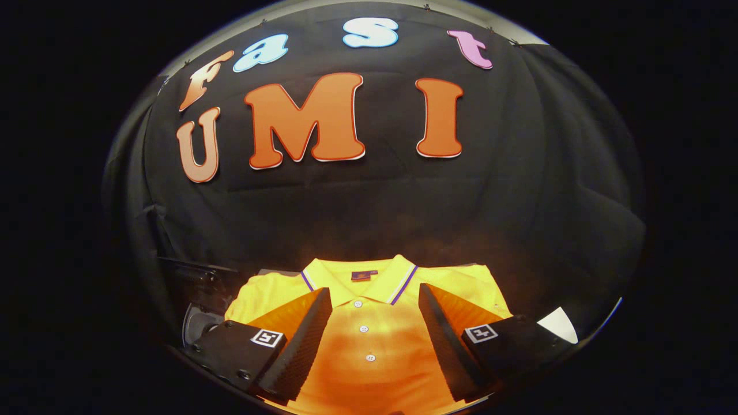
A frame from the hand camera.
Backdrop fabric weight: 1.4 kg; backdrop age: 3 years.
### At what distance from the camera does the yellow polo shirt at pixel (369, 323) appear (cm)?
19.7 cm.

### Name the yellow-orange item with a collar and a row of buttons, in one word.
Shirt

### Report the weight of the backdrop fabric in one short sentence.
The backdrop fabric weighs 1.4 kg.

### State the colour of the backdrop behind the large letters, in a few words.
Black

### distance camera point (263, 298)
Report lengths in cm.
22.3 cm.

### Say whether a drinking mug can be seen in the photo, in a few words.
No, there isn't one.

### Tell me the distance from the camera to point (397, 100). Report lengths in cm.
51.9 cm.

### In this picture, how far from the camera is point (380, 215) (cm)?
69.5 cm.

